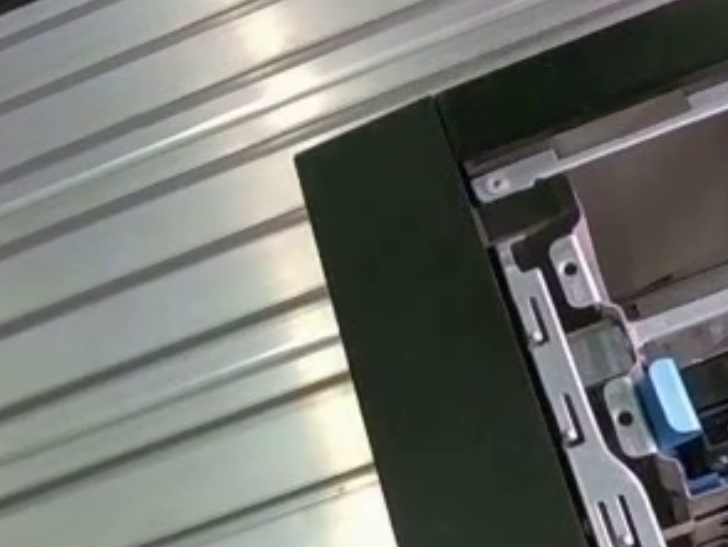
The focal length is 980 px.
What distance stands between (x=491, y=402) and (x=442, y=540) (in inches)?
1.14

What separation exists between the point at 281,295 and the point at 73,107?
15.9 centimetres

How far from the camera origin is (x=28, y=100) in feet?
1.695

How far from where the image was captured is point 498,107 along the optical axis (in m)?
0.219

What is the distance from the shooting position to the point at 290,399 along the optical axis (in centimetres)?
41.4

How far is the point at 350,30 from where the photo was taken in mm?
468

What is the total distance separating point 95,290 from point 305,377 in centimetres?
11.4

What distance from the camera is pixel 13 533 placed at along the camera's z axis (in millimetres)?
430

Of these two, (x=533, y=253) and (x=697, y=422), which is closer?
(x=697, y=422)

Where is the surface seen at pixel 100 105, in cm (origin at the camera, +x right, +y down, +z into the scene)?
(-12.6, -8.1, 50.0)

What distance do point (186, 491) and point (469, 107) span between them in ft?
0.813

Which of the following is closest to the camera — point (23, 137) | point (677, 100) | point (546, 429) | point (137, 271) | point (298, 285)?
point (546, 429)

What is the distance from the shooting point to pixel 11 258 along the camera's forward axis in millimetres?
484

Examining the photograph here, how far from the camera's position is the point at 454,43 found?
0.446 metres

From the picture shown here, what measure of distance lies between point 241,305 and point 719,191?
0.711 ft

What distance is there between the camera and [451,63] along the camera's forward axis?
44.3 centimetres

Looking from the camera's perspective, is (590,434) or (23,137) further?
(23,137)

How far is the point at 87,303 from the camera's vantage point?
0.463m

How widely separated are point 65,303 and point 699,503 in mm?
332

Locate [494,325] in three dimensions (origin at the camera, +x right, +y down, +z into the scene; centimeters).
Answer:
(2.7, 1.1, 20.2)

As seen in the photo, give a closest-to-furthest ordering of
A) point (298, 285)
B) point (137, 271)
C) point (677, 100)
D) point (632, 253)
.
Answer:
point (677, 100), point (632, 253), point (298, 285), point (137, 271)

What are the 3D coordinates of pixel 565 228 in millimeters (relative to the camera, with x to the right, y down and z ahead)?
(46, -10, 218)

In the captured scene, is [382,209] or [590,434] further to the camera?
[382,209]
